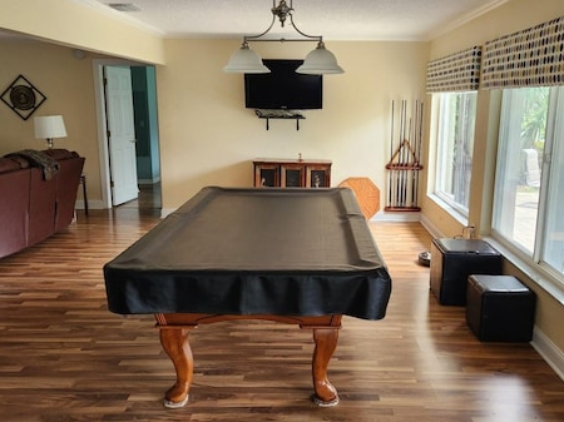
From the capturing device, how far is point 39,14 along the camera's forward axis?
326 cm

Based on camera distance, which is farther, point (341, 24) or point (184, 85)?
point (184, 85)

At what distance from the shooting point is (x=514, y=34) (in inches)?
124

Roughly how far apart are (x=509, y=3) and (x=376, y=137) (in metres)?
2.77

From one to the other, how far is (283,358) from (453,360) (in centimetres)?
103

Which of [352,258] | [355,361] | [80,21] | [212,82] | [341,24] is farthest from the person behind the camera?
[212,82]

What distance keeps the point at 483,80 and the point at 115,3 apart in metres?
3.14

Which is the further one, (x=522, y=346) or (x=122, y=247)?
(x=122, y=247)

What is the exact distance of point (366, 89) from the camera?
5903 millimetres

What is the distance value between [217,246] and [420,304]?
1879mm

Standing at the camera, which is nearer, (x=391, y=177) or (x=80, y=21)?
(x=80, y=21)

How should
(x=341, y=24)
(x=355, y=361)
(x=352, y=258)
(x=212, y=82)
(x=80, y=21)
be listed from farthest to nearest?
(x=212, y=82) > (x=341, y=24) > (x=80, y=21) > (x=355, y=361) > (x=352, y=258)

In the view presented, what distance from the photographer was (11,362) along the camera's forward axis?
295 centimetres

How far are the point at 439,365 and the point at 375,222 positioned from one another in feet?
11.3

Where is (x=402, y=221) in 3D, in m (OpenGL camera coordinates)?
(1.61, -0.13, -6.17)

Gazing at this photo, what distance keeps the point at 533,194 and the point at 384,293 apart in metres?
1.93

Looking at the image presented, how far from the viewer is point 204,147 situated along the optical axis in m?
6.20

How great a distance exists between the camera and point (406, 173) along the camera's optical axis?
610 cm

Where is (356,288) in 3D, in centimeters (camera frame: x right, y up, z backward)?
(33, -34, -208)

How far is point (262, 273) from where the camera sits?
2111 millimetres

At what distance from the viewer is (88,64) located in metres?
6.55

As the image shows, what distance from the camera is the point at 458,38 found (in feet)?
15.1

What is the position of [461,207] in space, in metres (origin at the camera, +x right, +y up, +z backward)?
(1.90, 0.04, -4.86)
